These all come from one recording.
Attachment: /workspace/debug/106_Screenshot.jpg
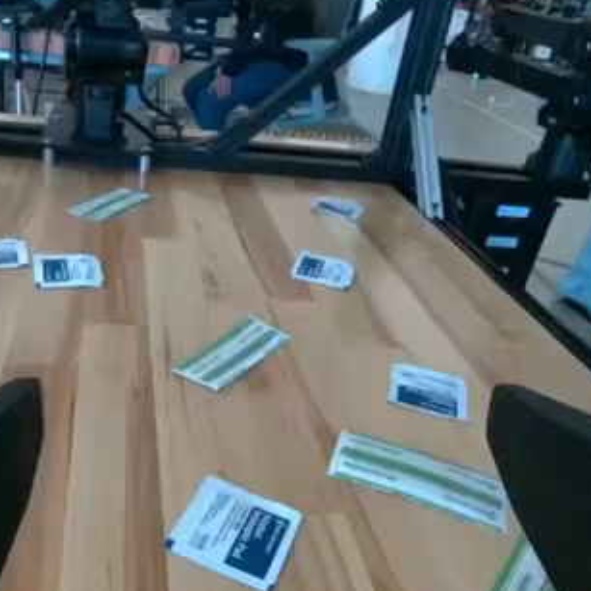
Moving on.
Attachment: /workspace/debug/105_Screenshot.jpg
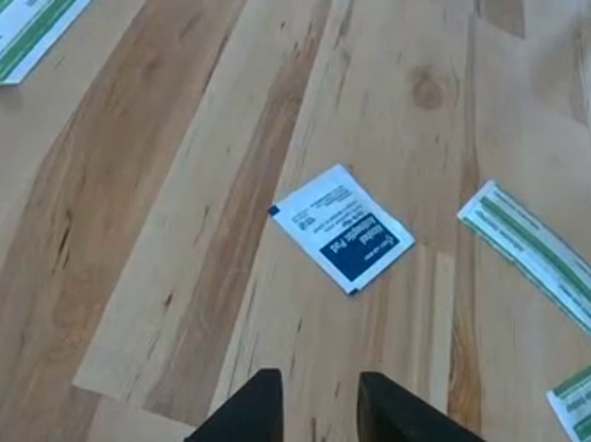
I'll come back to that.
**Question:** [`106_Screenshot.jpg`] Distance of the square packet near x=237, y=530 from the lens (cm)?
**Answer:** 28.5 cm

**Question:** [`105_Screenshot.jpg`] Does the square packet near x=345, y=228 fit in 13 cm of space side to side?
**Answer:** yes

